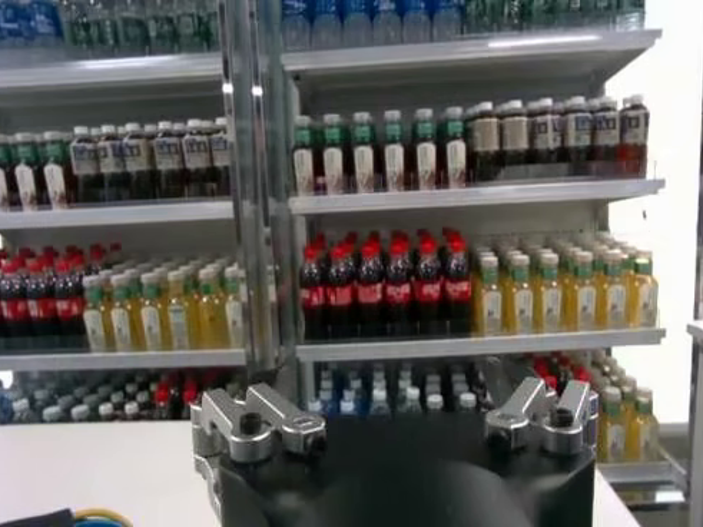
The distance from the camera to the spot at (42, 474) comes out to 541 millimeters.
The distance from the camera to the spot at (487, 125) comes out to 1104 millimeters.
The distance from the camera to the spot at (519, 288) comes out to 1099 millimeters.
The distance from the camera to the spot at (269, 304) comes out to 1067 millimeters.
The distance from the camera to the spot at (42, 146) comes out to 1228 millimeters.
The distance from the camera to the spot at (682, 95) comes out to 1413 millimeters.
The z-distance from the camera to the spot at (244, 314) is 1073 millimeters.
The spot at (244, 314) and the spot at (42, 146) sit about 687 millimeters from each other.
